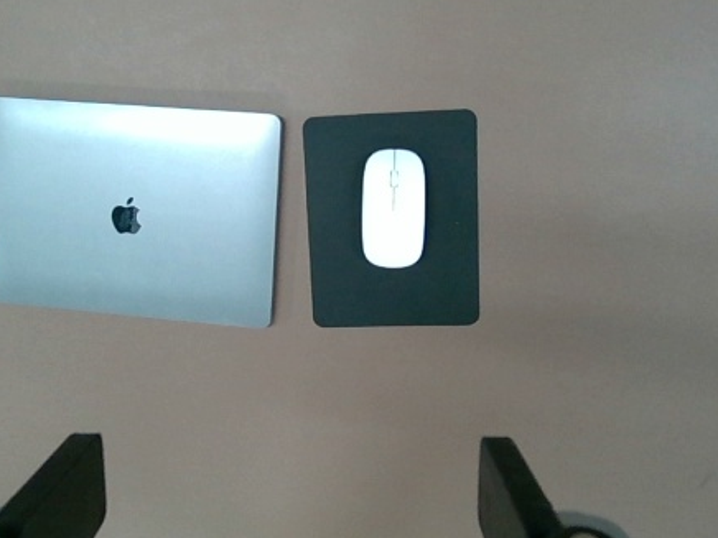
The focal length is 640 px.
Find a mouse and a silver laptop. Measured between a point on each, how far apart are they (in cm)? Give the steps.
Mouse: at (394, 173), depth ≈ 59.5 cm
Silver laptop: at (125, 209), depth ≈ 63.4 cm
Offset across the image ≈ 26.5 cm
Depth offset = 63.4 - 59.5 = 3.9 cm
Straight-line distance = sqrt(offset across the image^2 + depth offset^2) = sqrt(26.5^2 + 3.9^2) = 26.8 cm
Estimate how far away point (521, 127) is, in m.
0.597
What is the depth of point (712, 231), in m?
0.596
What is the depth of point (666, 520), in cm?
64.1
